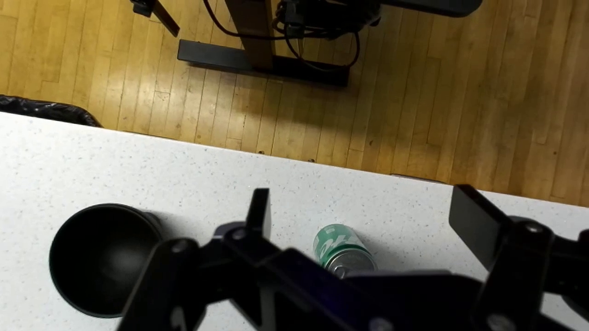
the green can @ column 339, row 241 distance from viewpoint: 353 mm
the black bowl @ column 99, row 259 to the green can @ column 339, row 241 dist: 282 mm
camera depth of the spot at pixel column 306, row 151: 1275 mm
lens-to-spot at pixel column 239, row 23 distance: 766 mm
